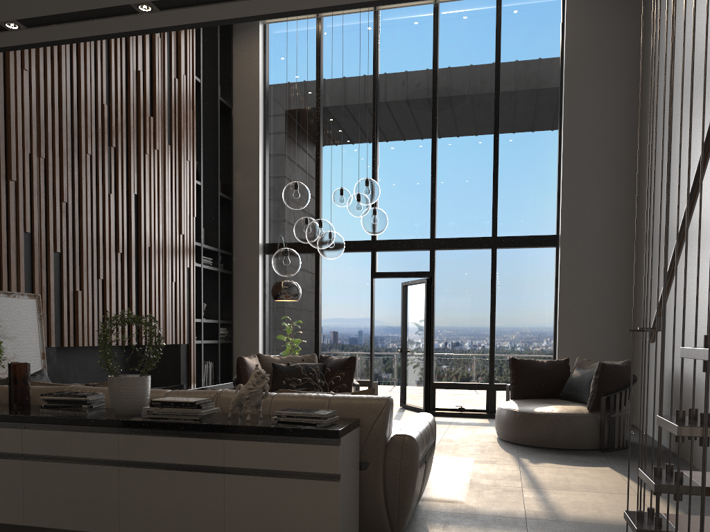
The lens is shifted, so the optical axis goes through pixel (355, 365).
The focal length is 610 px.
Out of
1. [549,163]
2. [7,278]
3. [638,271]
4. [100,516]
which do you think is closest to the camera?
[100,516]

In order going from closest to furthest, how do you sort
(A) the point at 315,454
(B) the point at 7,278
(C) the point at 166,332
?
(A) the point at 315,454 → (B) the point at 7,278 → (C) the point at 166,332

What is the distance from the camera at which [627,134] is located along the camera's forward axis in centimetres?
781

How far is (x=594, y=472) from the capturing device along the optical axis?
510cm

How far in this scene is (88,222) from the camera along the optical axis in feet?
18.8

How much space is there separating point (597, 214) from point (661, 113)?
1.47 meters

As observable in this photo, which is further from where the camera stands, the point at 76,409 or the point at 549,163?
the point at 549,163

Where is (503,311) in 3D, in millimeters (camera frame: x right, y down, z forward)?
(2083, -751, 8538)

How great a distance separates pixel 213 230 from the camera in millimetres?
8715

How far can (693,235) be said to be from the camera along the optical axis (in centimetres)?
552

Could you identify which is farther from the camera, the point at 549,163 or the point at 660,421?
the point at 549,163

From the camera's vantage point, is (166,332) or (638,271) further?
(638,271)

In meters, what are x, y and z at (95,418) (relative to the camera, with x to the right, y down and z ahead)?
(-1.31, 0.27, 3.06)

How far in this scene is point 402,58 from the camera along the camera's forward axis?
343 inches

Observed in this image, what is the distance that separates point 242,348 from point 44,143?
447 centimetres

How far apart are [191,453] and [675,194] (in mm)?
5576

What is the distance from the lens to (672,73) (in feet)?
7.05

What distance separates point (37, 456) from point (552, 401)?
532 cm

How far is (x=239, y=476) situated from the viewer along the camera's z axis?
2.90 m

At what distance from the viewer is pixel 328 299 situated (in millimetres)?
9134

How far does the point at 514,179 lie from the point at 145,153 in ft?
15.9

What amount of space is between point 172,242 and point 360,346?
3145 mm

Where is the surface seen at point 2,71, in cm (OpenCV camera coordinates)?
(-275, -228, 473)
